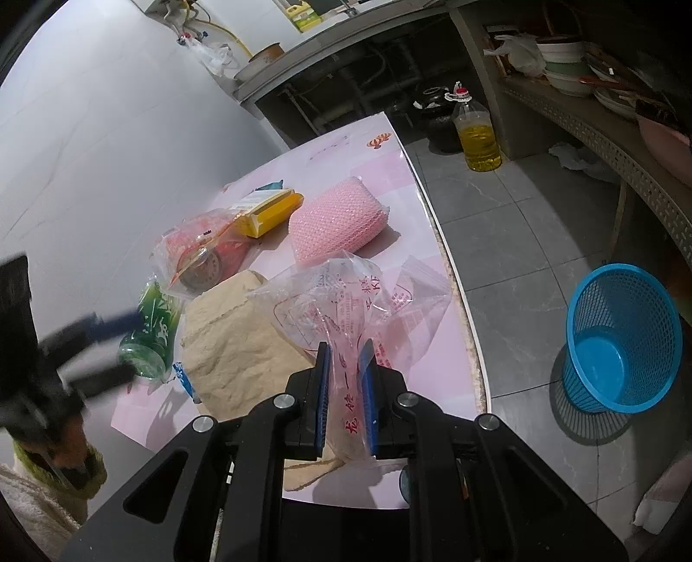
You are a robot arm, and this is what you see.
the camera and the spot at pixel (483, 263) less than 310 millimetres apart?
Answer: Nope
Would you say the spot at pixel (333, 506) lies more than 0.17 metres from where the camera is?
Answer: Nope
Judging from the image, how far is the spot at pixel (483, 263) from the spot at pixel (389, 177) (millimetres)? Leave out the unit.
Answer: 544
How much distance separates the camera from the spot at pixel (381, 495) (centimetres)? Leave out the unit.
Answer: 9.7
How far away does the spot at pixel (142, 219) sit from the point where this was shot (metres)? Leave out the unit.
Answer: 0.533
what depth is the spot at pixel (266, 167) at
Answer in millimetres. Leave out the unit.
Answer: 611
